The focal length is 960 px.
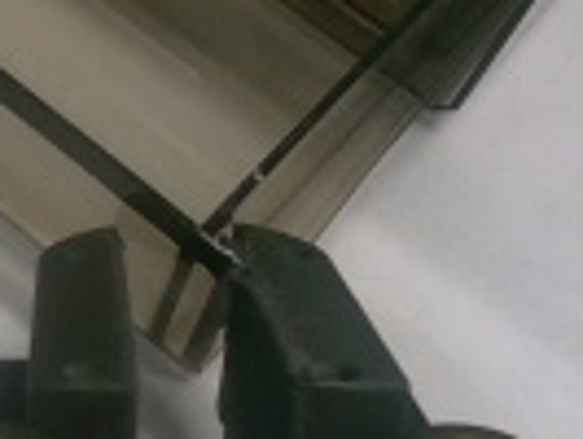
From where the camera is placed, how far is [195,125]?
14.5 cm

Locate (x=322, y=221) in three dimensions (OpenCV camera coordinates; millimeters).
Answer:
(4, 0, 140)

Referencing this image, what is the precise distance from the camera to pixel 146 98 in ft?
0.475

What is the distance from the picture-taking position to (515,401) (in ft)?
0.448

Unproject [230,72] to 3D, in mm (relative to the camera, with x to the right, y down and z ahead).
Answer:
(-10, -23, 151)

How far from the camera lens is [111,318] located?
7.9cm

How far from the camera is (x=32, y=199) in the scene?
11.5 centimetres

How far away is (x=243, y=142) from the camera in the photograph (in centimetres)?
14.5

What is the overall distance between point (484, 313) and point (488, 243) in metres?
0.012

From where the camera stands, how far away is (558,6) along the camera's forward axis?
17.9 centimetres

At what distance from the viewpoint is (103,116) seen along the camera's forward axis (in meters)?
0.141

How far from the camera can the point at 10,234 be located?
4.56 inches

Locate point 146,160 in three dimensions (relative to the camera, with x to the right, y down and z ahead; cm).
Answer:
(-2.1, -0.9, 13.9)
